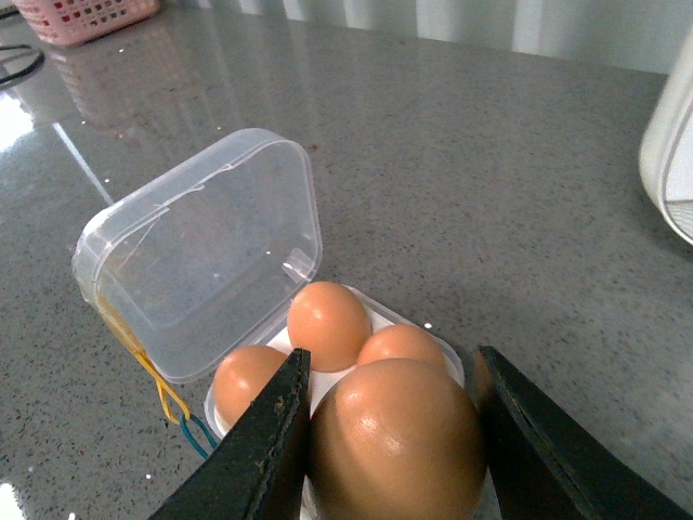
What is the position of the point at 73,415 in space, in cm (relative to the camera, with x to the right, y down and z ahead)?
(-15.6, 8.5, 24.3)

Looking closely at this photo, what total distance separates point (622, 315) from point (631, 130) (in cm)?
19.0

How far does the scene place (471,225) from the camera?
0.297m

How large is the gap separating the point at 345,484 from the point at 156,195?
11.9cm

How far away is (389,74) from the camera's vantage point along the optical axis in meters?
0.498

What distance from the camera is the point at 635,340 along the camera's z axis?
0.708ft

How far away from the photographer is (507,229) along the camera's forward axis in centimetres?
28.6

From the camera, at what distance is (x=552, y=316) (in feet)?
0.766

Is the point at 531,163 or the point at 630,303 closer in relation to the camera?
the point at 630,303

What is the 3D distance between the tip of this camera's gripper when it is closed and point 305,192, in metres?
0.116

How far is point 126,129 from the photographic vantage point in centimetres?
49.9

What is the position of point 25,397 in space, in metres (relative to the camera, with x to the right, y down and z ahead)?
(-0.196, 0.080, 0.259)

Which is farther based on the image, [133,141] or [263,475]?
[133,141]

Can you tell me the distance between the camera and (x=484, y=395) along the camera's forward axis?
0.089 meters

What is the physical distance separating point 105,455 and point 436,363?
0.584 feet

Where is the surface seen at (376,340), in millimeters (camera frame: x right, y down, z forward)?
(12, 32, 183)

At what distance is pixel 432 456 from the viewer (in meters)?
0.077

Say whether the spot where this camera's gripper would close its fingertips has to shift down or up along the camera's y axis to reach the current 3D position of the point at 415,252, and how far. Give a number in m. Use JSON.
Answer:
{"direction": "up", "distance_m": 0.031}

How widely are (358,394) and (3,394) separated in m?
0.284

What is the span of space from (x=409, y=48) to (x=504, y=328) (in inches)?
17.12

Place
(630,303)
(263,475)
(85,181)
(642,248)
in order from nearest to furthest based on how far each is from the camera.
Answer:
(263,475) → (630,303) → (642,248) → (85,181)

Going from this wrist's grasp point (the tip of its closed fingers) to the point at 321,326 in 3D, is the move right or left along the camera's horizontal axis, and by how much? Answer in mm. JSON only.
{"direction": "left", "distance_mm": 20}

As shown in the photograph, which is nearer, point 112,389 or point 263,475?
point 263,475

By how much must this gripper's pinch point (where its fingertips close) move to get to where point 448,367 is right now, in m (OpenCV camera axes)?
(0.037, 0.022, 0.089)

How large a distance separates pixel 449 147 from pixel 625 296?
191 millimetres

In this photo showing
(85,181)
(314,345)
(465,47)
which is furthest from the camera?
(465,47)

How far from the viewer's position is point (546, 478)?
2.64 inches
